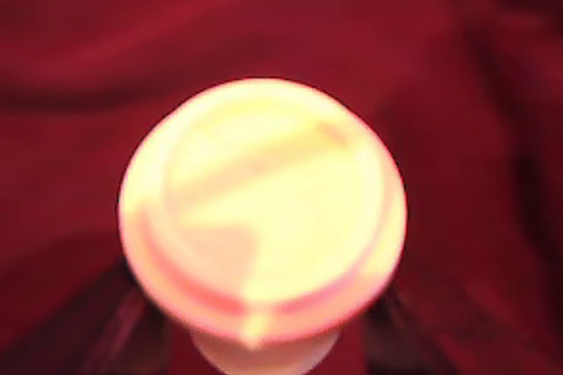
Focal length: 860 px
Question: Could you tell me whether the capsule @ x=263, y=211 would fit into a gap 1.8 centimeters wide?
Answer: nope

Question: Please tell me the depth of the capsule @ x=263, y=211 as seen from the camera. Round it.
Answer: 11 centimeters

